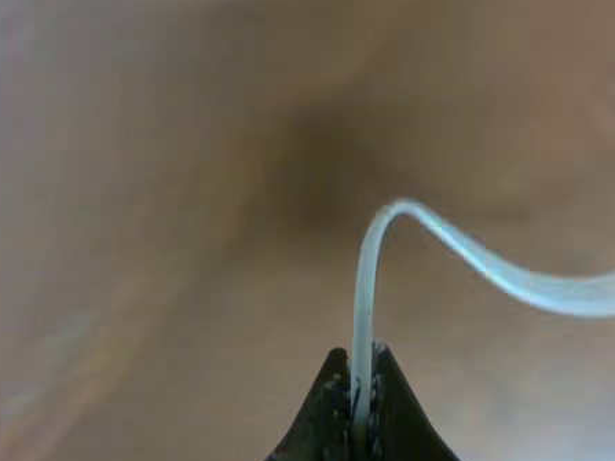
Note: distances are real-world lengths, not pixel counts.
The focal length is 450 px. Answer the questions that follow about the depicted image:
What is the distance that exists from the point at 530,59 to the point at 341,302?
171 mm

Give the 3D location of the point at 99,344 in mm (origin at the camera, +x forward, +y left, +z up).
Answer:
(282, 125, -69)

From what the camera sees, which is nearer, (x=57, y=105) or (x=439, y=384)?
(x=439, y=384)

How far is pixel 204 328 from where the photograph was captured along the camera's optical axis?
26.4 cm

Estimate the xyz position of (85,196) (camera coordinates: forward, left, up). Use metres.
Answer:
(0.308, 0.144, 0.023)

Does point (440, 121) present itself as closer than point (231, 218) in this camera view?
Yes

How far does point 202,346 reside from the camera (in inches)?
10.32

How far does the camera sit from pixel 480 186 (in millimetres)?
233

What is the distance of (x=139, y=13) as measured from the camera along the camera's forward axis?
1.075 feet

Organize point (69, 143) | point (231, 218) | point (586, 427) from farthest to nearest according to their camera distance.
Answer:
point (69, 143)
point (231, 218)
point (586, 427)

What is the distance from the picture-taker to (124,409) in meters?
0.269

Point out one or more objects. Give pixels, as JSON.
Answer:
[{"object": "white cable", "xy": [491, 266]}]

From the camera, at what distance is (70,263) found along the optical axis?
30.0 centimetres

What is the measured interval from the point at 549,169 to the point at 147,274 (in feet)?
0.784

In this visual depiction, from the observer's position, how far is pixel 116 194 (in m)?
0.301

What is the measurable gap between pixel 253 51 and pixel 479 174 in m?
0.164

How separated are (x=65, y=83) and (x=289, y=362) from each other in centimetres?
25.6

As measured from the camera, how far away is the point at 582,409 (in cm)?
19.8
